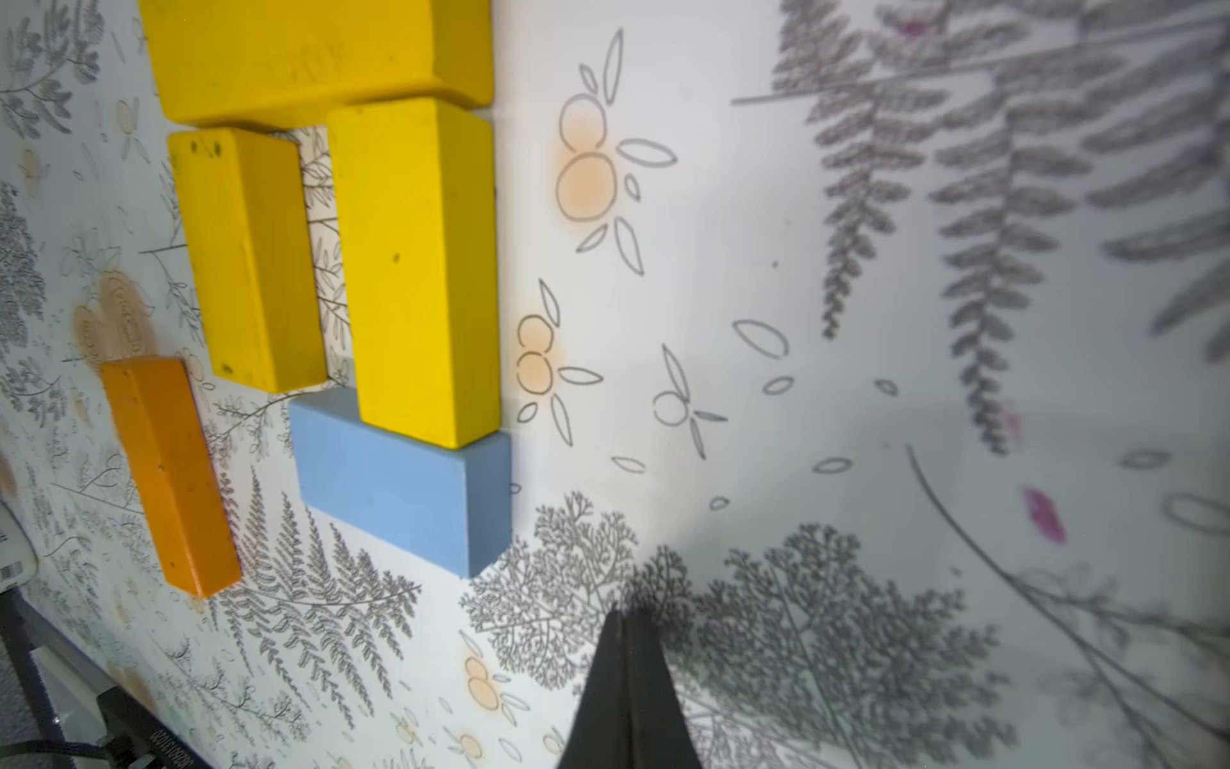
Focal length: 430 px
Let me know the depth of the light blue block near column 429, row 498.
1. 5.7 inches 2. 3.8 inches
2.
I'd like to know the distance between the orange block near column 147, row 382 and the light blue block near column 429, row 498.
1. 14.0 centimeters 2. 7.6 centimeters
1.
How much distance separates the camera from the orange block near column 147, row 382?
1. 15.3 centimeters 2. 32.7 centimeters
1.
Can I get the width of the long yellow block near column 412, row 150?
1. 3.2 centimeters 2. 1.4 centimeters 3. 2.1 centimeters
1.
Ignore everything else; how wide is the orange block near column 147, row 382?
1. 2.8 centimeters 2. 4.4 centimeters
1.
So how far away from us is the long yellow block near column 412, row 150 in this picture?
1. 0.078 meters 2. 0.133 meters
1.
